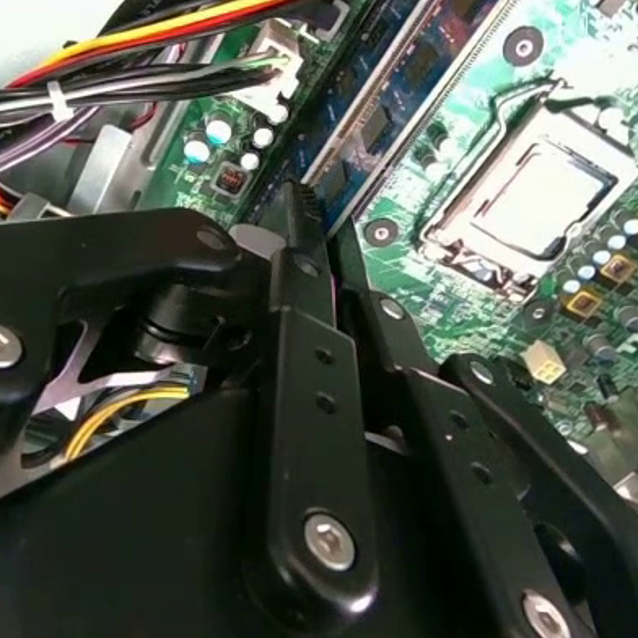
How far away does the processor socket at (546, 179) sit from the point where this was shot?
That's 8.4 in.
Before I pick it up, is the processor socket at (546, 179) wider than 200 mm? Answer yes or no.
No.
